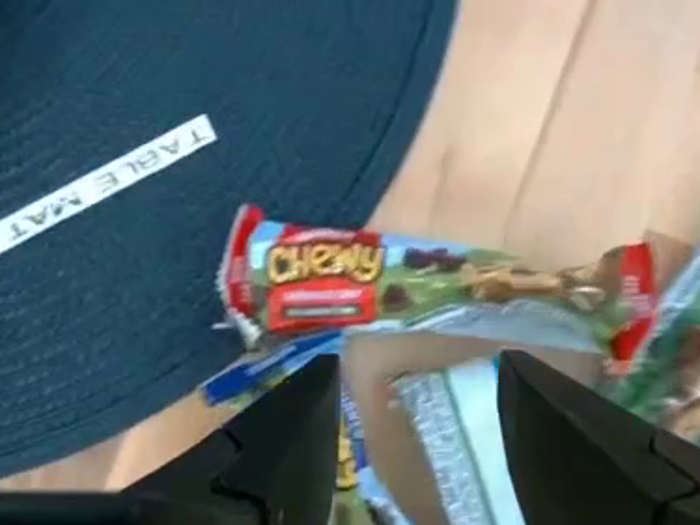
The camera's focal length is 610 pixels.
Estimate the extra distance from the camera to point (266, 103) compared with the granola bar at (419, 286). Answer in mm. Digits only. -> 29
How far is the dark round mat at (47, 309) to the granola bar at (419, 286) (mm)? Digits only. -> 112
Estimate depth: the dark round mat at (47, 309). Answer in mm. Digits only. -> 184
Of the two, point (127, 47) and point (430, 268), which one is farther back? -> point (127, 47)
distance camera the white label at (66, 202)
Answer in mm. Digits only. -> 187
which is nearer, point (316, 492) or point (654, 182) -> point (316, 492)
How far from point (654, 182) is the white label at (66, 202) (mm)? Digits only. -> 189
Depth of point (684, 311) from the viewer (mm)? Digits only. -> 182
